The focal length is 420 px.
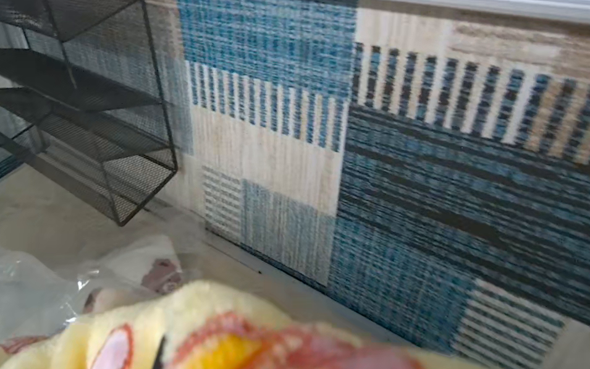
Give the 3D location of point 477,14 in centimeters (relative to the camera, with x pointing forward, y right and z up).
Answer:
(34.4, 13.1, 12.1)

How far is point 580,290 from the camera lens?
435 millimetres

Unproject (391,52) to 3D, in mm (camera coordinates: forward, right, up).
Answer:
(388, 81, 110)

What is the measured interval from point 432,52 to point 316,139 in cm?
14.8

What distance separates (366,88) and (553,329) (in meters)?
0.262

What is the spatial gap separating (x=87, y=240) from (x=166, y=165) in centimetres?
16.7

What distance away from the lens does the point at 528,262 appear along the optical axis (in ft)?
1.453

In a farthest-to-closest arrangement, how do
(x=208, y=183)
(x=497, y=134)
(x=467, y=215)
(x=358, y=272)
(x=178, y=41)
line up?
(x=208, y=183)
(x=358, y=272)
(x=178, y=41)
(x=467, y=215)
(x=497, y=134)

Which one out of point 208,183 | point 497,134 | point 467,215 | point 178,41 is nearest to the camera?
point 497,134

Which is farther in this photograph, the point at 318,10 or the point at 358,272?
the point at 358,272

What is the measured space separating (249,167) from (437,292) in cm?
24.0

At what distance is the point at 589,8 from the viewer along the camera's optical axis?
28.0cm

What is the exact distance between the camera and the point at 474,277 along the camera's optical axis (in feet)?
1.568

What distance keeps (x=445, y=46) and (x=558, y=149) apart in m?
0.109

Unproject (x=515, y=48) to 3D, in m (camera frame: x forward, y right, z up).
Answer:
(0.347, 0.155, 0.096)

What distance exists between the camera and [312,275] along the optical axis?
596 millimetres

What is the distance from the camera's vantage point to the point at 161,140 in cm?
59.0

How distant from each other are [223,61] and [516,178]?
29.7 centimetres

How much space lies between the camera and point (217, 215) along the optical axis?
0.634 m

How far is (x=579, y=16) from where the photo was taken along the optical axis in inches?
11.16

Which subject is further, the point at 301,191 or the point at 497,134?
the point at 301,191

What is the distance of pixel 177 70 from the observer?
0.519 m
